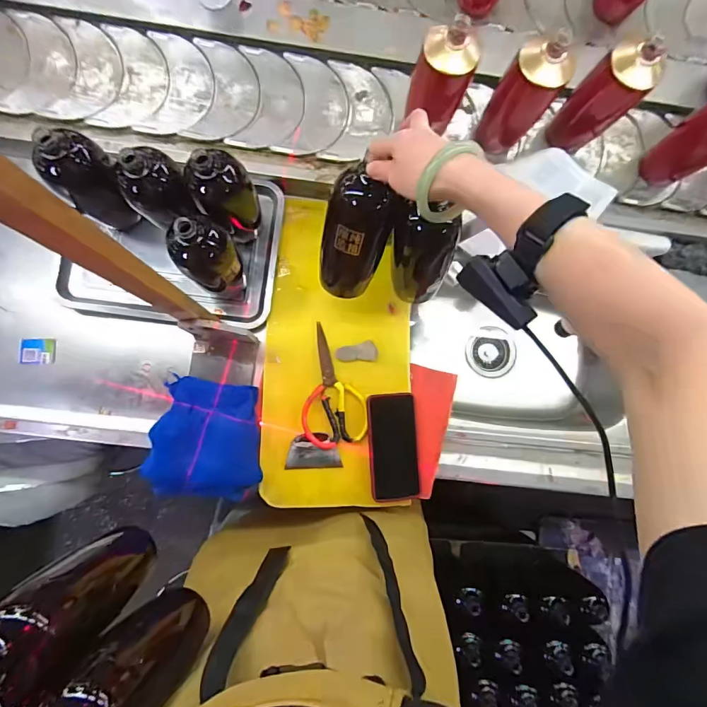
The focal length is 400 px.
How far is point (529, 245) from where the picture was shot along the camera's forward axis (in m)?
0.30

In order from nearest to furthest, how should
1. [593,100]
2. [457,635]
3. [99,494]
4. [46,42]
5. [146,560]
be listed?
[146,560]
[593,100]
[46,42]
[457,635]
[99,494]

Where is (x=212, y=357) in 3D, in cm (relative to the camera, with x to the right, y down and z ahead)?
(-23.0, 0.6, 65.0)

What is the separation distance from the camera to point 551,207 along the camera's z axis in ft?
0.96

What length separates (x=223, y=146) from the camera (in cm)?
67.1

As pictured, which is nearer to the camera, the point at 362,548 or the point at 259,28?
the point at 362,548

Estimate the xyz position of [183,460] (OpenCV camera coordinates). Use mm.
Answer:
(-257, 162, 602)

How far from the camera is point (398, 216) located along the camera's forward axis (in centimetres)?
49.1

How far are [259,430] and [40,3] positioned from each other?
0.82m

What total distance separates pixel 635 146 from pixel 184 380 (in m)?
0.89

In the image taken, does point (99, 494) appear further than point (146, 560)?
Yes

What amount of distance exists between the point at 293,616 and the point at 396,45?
0.88m

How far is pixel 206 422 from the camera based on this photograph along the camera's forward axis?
619 millimetres

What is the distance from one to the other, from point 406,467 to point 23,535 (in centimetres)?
141.3

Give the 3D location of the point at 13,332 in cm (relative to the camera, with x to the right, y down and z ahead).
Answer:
(-54.8, -3.4, 64.3)

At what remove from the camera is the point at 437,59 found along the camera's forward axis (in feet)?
1.73

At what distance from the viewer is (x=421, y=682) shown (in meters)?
0.39

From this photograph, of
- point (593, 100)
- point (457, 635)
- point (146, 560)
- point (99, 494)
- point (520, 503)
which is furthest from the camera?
point (520, 503)

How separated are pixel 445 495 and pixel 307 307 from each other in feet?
3.66

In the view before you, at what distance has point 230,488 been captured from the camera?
0.62 metres

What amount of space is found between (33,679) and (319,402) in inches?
16.70

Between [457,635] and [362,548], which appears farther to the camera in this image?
[457,635]

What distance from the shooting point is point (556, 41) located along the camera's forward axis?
1.654 feet
